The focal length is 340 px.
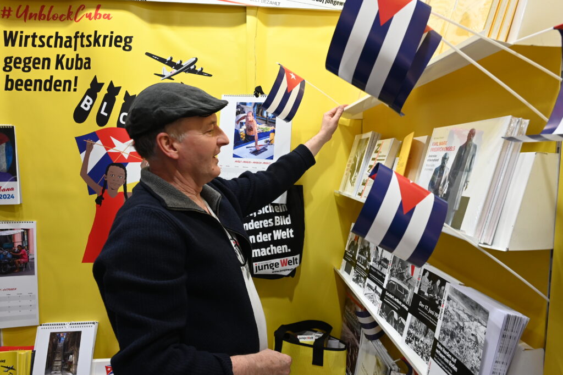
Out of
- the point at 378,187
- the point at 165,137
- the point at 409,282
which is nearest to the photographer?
the point at 378,187

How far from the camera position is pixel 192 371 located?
0.93 meters

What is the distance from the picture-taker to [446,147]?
3.83ft

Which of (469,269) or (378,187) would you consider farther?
(469,269)

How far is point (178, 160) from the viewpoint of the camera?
114 centimetres

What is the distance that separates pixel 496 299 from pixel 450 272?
252 millimetres

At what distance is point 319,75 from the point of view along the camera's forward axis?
2.17 meters

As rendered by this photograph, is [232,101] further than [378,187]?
Yes

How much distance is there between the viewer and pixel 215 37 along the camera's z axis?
212 centimetres

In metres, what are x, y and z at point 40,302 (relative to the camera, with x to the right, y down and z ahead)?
(-1.53, 0.73, 2.15)

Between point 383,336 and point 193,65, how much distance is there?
196 cm

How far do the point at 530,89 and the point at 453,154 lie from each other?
0.28 metres

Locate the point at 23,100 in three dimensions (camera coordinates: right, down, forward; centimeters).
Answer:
(-157, -53, 207)

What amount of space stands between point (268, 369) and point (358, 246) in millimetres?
1089

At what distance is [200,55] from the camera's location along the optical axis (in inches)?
83.4

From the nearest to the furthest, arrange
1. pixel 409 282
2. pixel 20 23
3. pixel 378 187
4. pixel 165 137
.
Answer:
pixel 378 187
pixel 165 137
pixel 409 282
pixel 20 23

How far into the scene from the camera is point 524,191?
0.85m

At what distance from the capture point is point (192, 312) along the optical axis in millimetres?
1048

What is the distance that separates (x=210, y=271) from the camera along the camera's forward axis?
106cm

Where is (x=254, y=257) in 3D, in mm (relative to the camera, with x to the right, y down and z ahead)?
(-167, 438, 2121)

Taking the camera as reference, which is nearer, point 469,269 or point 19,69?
point 469,269

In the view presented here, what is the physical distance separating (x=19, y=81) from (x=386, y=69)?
2.25 metres

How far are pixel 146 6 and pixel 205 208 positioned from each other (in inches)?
60.8
